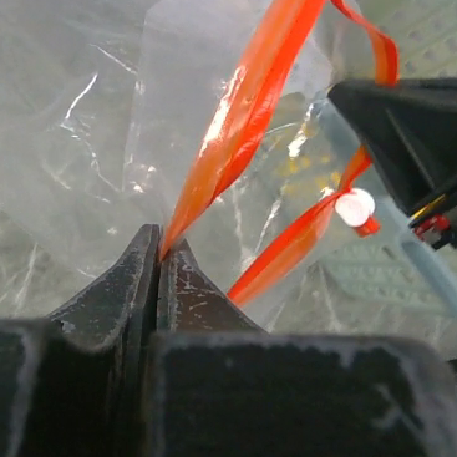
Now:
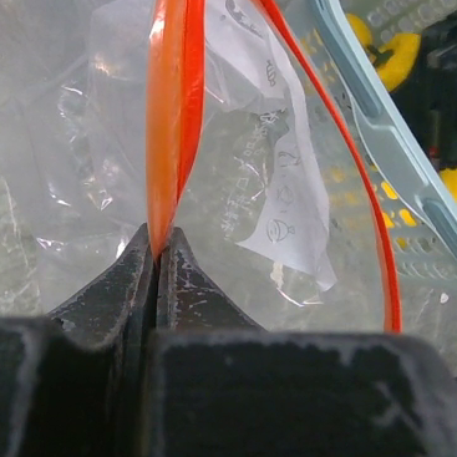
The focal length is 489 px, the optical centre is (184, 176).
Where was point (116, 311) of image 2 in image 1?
on the gripper
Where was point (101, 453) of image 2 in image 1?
on the gripper
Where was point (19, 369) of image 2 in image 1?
on the gripper
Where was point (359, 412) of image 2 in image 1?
on the gripper
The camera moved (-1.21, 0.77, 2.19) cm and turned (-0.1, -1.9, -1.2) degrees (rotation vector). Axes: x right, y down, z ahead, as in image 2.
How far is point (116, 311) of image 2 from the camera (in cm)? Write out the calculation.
In image 1: it moves with the camera, so can't triangulate
Depth by eye: about 8.2 cm
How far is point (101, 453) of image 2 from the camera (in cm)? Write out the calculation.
In image 1: it moves with the camera, so can't triangulate
Depth by eye: about 6.2 cm
